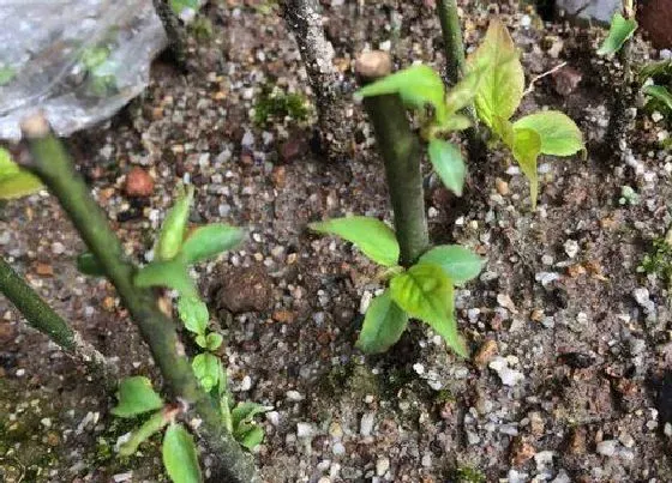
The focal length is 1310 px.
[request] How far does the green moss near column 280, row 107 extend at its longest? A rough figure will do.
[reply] 2 cm
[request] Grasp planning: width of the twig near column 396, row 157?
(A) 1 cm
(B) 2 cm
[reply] (A) 1 cm
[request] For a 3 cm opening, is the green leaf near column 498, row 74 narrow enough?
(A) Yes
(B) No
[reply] (A) Yes
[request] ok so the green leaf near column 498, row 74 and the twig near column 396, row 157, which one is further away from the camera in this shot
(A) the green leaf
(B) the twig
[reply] (A) the green leaf
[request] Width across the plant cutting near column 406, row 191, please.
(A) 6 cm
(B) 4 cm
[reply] (B) 4 cm
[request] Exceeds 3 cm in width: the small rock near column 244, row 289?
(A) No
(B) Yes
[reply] (A) No
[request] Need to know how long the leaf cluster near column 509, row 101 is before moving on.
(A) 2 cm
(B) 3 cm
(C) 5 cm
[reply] (C) 5 cm
